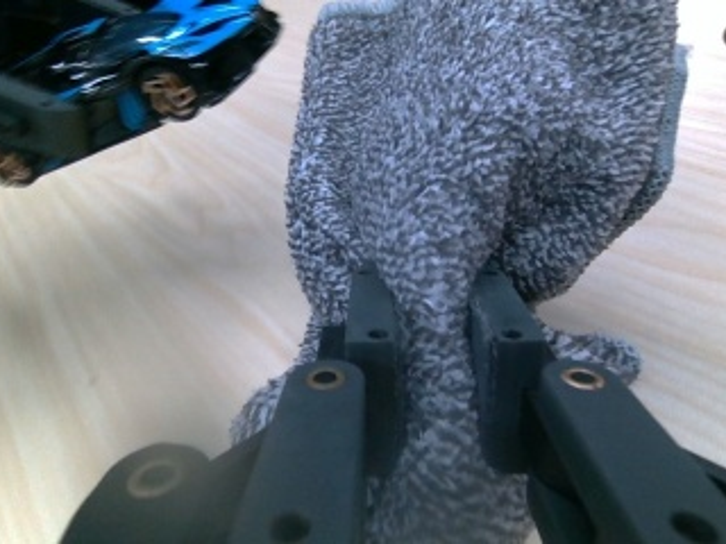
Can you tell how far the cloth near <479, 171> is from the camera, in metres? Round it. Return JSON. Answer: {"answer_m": 0.09}
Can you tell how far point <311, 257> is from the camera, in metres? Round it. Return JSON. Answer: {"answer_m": 0.12}
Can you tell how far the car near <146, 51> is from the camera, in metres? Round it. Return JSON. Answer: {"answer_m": 0.17}
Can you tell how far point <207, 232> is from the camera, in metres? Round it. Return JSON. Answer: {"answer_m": 0.29}
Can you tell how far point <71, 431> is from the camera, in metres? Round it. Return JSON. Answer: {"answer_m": 0.23}
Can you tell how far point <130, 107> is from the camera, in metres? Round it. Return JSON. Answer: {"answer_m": 0.18}
